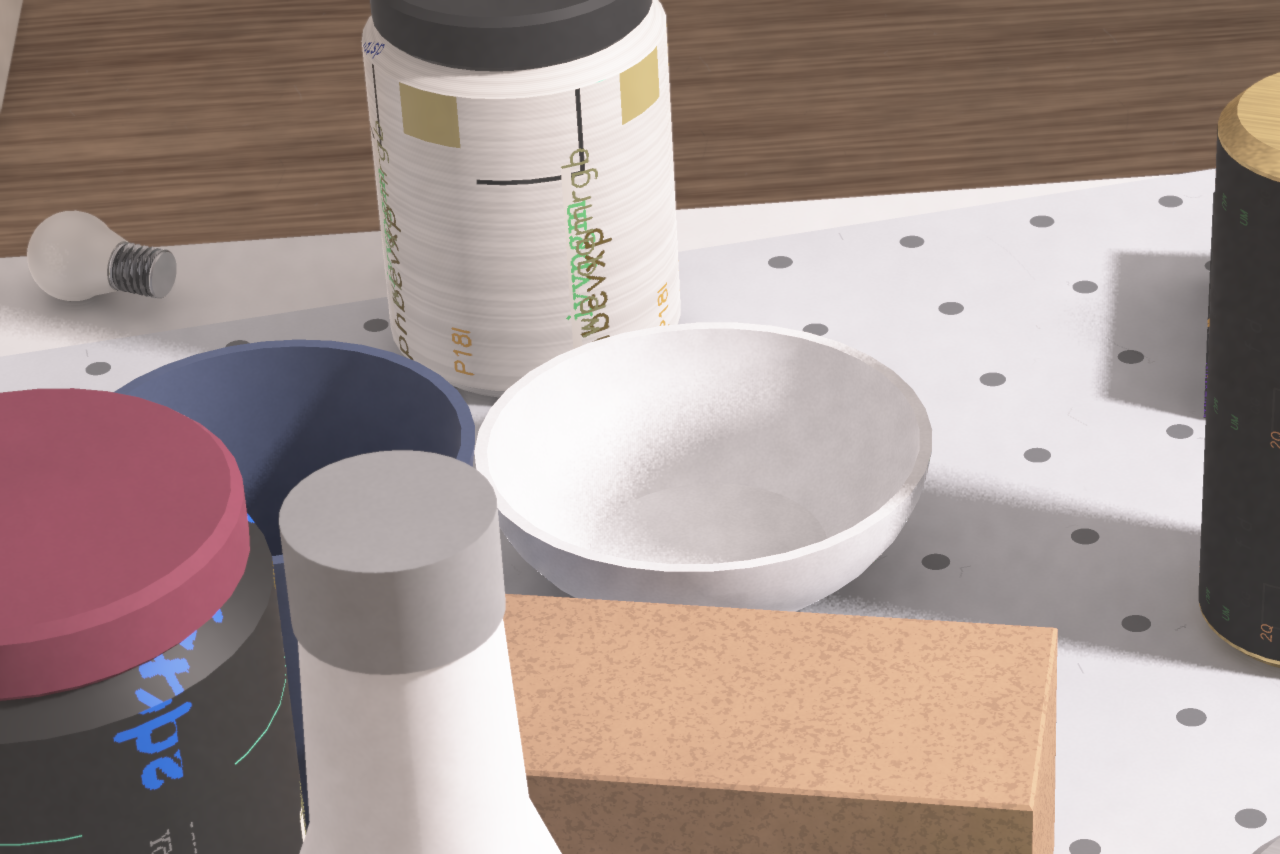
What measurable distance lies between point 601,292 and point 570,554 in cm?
12.3

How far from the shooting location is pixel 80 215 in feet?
3.292

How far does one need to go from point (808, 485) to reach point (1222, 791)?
14.7 cm

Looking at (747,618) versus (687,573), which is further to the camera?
(687,573)

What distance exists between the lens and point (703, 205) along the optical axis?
2460 mm

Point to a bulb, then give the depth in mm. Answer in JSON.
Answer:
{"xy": [95, 260], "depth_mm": 996}

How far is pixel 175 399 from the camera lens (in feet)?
2.668

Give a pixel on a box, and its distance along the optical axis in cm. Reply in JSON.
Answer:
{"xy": [782, 730], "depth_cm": 73.3}

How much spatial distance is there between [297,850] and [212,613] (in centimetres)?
6.5

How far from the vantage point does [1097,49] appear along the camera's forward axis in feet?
8.613

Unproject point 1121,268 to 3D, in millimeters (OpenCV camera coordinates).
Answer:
(132, -44, 998)

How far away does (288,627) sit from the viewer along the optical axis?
0.757m

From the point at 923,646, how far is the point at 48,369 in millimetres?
321

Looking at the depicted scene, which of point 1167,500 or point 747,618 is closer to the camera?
point 747,618

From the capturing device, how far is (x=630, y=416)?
0.914 m

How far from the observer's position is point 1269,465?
80.9 cm

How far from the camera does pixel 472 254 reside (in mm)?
929

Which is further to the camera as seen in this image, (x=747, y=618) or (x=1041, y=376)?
(x=1041, y=376)

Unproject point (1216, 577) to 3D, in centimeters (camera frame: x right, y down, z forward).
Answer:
(13.3, 3.5, 83.9)
